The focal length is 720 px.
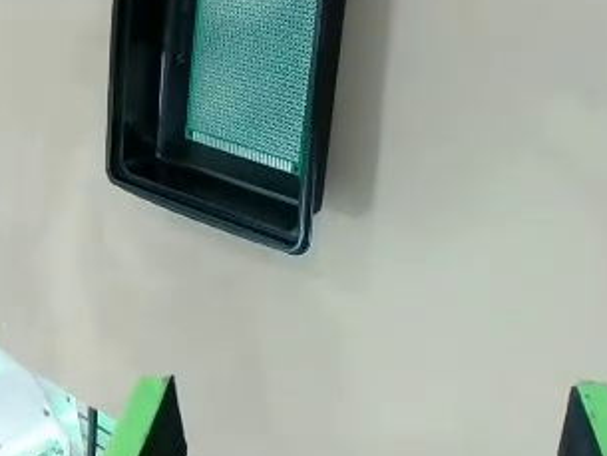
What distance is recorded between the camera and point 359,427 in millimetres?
360

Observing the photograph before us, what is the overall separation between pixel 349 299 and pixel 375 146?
7.8 cm

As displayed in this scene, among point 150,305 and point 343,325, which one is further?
point 150,305

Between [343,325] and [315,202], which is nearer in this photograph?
[315,202]

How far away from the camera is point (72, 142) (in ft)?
1.51

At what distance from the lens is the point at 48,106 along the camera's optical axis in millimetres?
469

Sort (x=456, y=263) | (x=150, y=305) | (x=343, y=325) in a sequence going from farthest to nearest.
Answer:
(x=150, y=305) > (x=343, y=325) > (x=456, y=263)

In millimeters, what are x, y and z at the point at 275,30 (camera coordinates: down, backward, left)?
(-94, -332, 14)

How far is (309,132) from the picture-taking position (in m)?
0.30

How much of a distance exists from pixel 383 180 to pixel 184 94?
130 mm

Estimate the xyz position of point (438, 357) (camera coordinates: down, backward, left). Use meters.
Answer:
(0.060, -0.320, -0.062)

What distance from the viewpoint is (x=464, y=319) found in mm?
307

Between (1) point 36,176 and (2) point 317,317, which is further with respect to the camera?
(1) point 36,176

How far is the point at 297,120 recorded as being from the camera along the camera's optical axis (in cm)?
33.7

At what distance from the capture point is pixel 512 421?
0.30m

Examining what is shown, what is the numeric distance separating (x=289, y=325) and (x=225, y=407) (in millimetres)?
85

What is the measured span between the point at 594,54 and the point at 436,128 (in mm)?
75

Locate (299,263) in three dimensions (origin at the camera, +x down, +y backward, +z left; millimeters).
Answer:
(18, -359, 2)

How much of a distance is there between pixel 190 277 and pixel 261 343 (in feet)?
0.20

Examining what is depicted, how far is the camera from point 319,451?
382 mm

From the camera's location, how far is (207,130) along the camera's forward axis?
375 millimetres

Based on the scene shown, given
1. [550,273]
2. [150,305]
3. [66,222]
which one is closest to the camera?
[550,273]

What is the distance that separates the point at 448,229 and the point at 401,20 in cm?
9.2
